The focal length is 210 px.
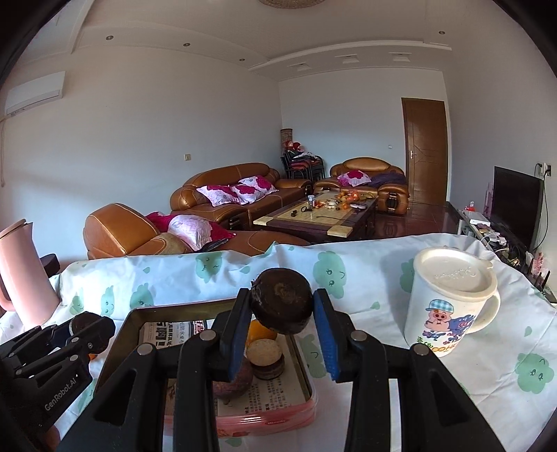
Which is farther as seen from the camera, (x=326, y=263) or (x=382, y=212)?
(x=382, y=212)

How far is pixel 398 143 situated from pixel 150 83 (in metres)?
4.211

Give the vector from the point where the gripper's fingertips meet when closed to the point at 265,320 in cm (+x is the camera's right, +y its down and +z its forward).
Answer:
(-0.9, 0.7, -2.1)

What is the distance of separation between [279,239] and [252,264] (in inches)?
46.93

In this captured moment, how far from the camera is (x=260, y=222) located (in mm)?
1741

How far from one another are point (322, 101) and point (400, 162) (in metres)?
1.986

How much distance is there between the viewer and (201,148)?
2.752m

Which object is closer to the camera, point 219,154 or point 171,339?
point 171,339

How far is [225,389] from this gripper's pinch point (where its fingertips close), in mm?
96

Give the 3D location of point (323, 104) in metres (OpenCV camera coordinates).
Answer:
(0.882, -2.795, 3.720)

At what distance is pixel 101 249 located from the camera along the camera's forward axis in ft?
3.655

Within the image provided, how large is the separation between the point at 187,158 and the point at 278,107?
2.683 m

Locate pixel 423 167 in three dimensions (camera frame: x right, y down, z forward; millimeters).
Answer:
(2738, -1391, 3282)

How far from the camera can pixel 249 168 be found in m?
3.328

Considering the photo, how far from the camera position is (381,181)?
3.097 m

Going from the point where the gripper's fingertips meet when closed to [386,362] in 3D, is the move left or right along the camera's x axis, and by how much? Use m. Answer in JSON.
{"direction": "right", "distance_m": 0.036}

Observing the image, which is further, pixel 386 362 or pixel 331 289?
pixel 331 289

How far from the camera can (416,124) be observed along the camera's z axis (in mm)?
3025

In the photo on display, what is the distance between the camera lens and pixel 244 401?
0.507 feet

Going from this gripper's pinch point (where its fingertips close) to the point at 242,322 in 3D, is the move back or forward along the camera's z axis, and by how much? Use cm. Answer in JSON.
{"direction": "back", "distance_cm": 3.9}

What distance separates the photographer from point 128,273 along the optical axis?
29.2 centimetres

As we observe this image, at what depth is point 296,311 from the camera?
108 mm

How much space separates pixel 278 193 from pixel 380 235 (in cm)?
154.3

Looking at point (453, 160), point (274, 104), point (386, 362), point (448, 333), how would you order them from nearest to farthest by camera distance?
point (386, 362)
point (448, 333)
point (453, 160)
point (274, 104)

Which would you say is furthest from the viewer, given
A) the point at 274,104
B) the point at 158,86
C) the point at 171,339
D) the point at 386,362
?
the point at 274,104

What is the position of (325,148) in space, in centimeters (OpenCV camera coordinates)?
(92.2, -188.2, 405.7)

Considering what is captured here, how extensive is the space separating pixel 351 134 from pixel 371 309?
14.036ft
